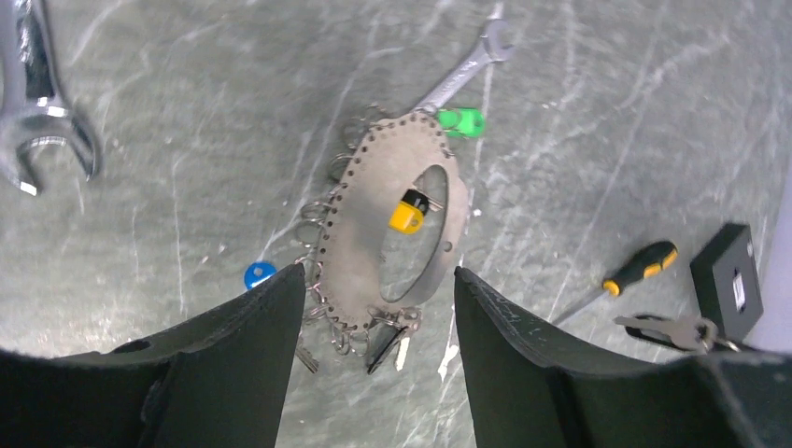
**In which direction, left or right, would the bare silver key located at [691, 331] travel across the frame if it were taken away from the middle?**
right

**If you traced a finger across the picture starting from its right side, would it hit the wrench located at [39, 121] after the bare silver key located at [691, 331]?**
yes

**Compared with the right side of the image, does the left side show more or less of the wrench located at [39, 121]?**
more

